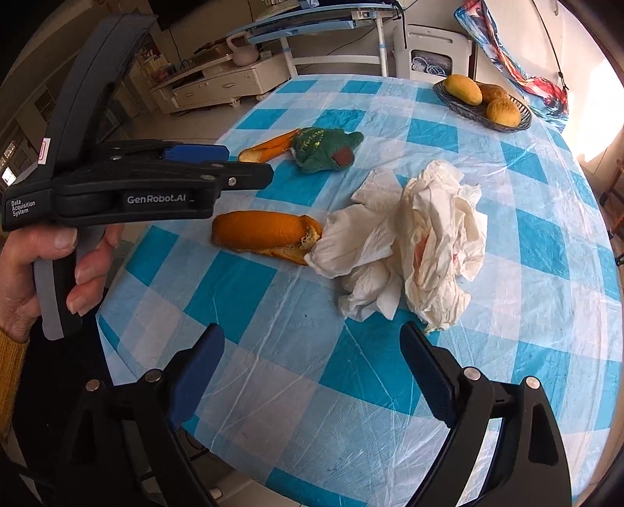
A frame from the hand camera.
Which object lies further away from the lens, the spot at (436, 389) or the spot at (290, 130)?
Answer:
the spot at (290, 130)
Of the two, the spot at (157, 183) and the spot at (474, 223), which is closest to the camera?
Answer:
the spot at (157, 183)
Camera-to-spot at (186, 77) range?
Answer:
1.410 m
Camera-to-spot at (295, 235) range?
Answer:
0.149 m
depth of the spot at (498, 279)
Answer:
0.121 m
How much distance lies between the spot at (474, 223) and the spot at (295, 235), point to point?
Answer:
0.109 m
